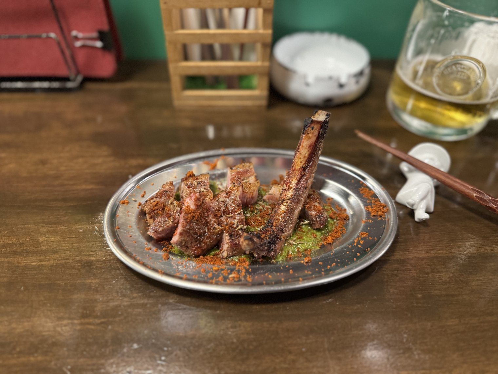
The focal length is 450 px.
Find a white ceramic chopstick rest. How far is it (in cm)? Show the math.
Pixel: (421, 180)
Endpoints: (415, 220), (432, 143)
Apparent size = √((432 - 415)² + (220 - 143)²) = 79 px
True size ≈ 6.6 cm
Distance = focal length × true size / apparent size = 450 × 6.6 / 79 = 37.6 cm
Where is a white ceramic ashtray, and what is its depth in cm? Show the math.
Pixel: (320, 68)
Endpoints: (271, 64), (369, 72)
Apparent size = √((369 - 271)² + (72 - 64)²) = 98 px
True size ≈ 10.8 cm
Distance = focal length × true size / apparent size = 450 × 10.8 / 98 = 49.6 cm
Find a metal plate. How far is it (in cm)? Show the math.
Pixel: (257, 272)
Endpoints: (105, 226), (396, 226)
Apparent size = 396 - 105 = 291 px
True size ≈ 21.6 cm
Distance = focal length × true size / apparent size = 450 × 21.6 / 291 = 33.4 cm
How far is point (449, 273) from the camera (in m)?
0.328
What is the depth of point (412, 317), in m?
0.304
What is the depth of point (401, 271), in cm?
32.9
